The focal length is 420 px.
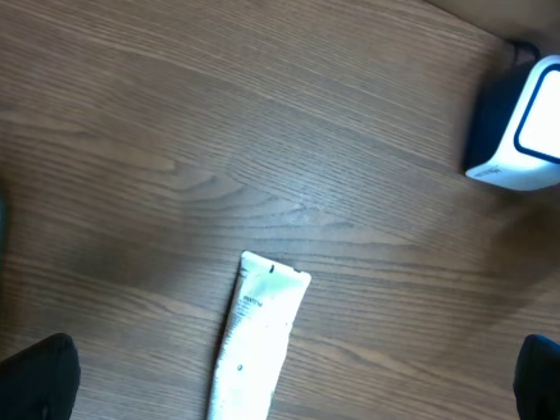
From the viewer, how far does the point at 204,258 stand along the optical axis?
39.5cm

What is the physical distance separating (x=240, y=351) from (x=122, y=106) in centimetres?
24.7

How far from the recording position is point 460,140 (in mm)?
451

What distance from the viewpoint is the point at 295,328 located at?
0.413 metres

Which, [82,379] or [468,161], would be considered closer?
[82,379]

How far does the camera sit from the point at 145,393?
1.262 feet

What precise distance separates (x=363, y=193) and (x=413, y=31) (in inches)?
7.22

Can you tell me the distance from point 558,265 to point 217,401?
0.412m

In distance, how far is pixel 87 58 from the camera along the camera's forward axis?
0.375 m

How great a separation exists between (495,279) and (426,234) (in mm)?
102

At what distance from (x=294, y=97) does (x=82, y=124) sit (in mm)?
197

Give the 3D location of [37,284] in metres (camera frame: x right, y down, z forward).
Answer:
(-0.212, 0.066, 0.367)

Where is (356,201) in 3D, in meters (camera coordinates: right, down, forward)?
(0.079, -0.008, 0.426)

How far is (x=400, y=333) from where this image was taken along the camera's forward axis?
1.431 ft

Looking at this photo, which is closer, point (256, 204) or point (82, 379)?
point (82, 379)

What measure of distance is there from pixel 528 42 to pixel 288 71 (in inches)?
11.01

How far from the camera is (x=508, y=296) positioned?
46.3 cm

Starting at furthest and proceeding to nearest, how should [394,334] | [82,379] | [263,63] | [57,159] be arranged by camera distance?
[394,334] > [263,63] > [57,159] > [82,379]

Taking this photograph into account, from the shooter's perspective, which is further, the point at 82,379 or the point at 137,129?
the point at 137,129

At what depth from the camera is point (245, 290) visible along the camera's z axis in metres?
0.394

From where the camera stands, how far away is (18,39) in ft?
1.195

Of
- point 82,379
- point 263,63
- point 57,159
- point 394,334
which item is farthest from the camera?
point 394,334

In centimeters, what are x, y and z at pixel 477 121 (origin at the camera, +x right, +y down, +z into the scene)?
(21.7, -9.8, 45.0)
